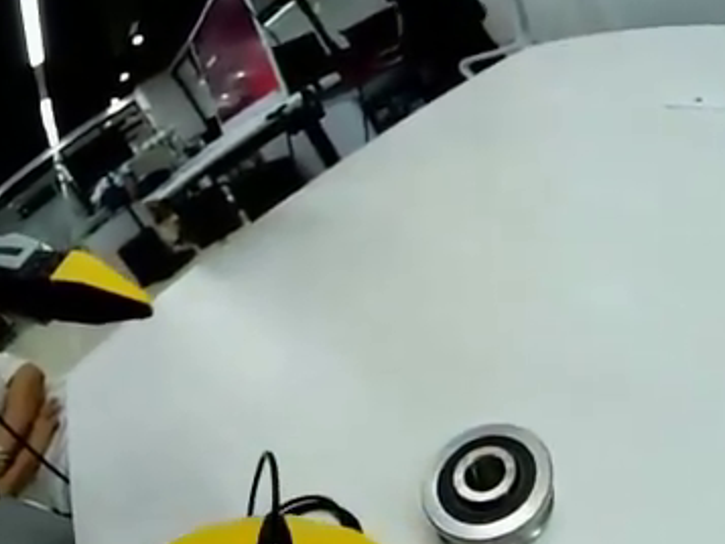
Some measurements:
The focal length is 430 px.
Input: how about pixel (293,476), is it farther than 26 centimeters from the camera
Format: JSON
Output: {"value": false}
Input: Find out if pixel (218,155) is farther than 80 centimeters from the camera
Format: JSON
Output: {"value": false}
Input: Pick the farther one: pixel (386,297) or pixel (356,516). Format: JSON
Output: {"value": "pixel (386,297)"}
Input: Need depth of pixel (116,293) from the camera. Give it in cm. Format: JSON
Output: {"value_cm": 14.8}
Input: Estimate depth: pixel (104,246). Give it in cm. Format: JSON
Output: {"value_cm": 324.3}
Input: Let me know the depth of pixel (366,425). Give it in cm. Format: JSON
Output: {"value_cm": 17.9}
